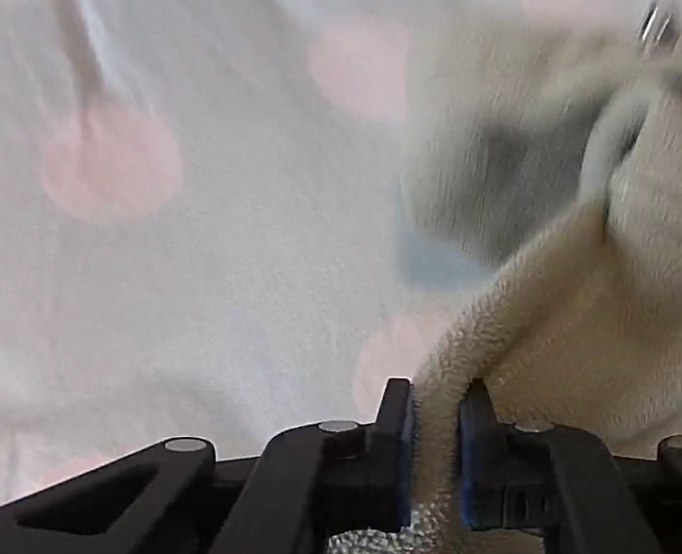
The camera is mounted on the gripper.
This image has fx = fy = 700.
- nearest to cam (the point at x=111, y=100|the point at x=367, y=383): the point at x=367, y=383
- the point at x=361, y=323 observed depth: 0.29 m
- the point at x=62, y=514 vs the point at x=172, y=38 closest: the point at x=62, y=514
- point-to-point distance the point at x=62, y=514–the point at x=367, y=383: 0.20 m
- Euclidean distance the point at x=111, y=100 to the point at x=160, y=461: 0.28 m
- Euclidean distance the point at x=361, y=323 to the point at x=172, y=38: 0.19 m
- farthest of the point at x=160, y=461 and the point at x=89, y=182: the point at x=89, y=182
